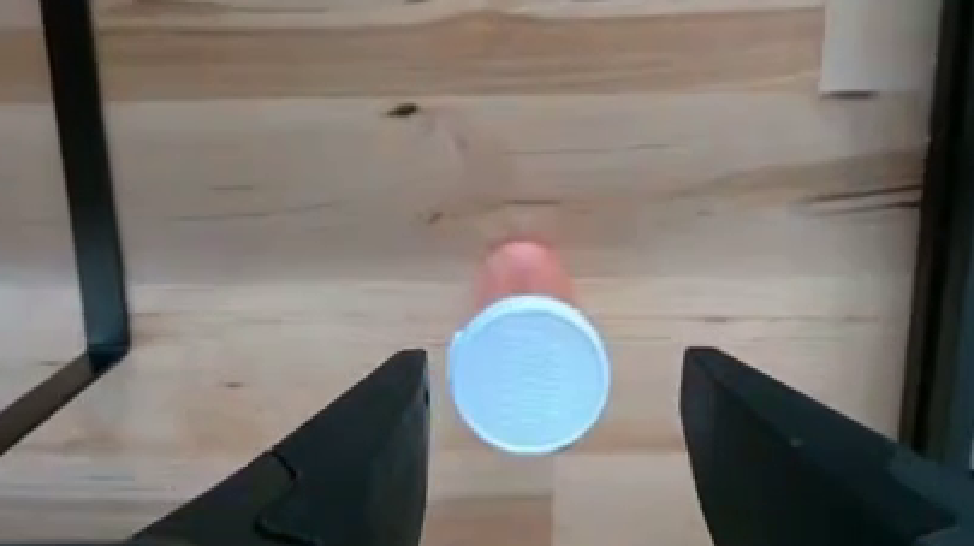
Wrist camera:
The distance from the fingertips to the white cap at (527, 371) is 1.6 centimeters.
